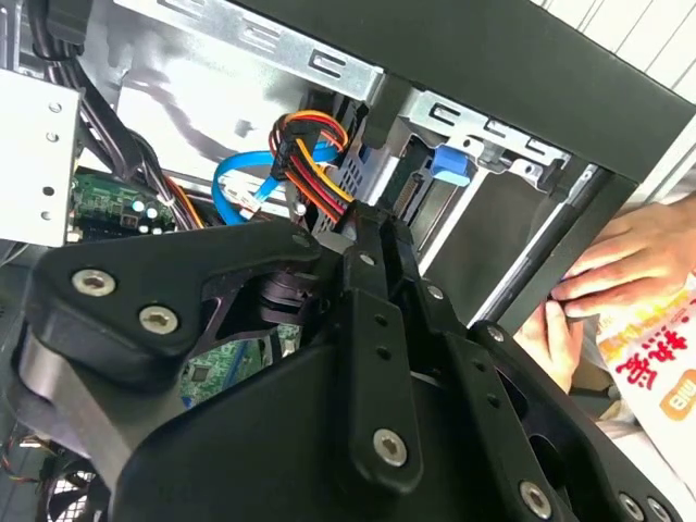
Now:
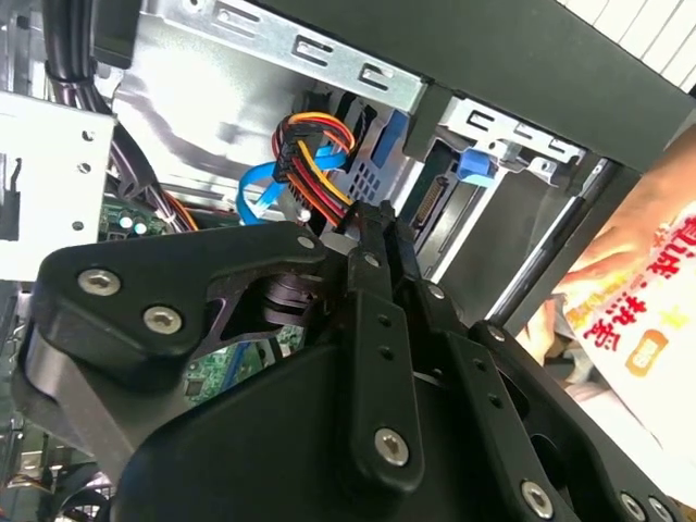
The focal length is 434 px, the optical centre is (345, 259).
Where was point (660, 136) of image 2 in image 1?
[656, 144]
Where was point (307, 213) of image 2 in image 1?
[302, 207]
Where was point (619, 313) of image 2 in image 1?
[656, 349]
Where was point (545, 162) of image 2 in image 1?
[529, 165]
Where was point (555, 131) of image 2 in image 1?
[528, 130]
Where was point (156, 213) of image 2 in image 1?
[157, 197]
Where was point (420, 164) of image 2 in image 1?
[395, 159]
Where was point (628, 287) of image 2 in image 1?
[668, 321]
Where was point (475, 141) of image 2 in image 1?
[448, 138]
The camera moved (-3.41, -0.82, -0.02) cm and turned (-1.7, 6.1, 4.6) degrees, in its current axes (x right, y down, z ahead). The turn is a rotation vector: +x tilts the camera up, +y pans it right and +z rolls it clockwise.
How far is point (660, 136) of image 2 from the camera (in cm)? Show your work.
Match in image 1: (656, 144)
Lens distortion: small
With the camera's turn undone = (656, 144) rotated by (1.7, -6.1, -4.6) degrees = (583, 117)
Parallax in x = 583 − 660 = -77 px
Pixels from centre = 583 − 345 = 238 px
Depth = (focal length × move right − pixels from centre × move ahead) / parallax = (434 × (-3.41) − 238 × (-0.02)) / (-77) = (-1479.94 − (-4.76)) / (-77) = -1475.18 / (-77) = 19.2 cm
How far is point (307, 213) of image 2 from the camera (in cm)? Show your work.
Match in image 1: (302, 207)
Lens distortion: small
With the camera's turn undone = (302, 207) rotated by (1.7, -6.1, -4.6) degrees = (250, 198)
Parallax in x = 250 − 307 = -57 px
Pixels from centre = 250 − 345 = -95 px
Depth = (focal length × move right − pixels from centre × move ahead) / parallax = (434 × (-3.41) − (-95) × (-0.02)) / (-57) = (-1479.94 − 1.9) / (-57) = -1481.84 / (-57) = 26.0 cm
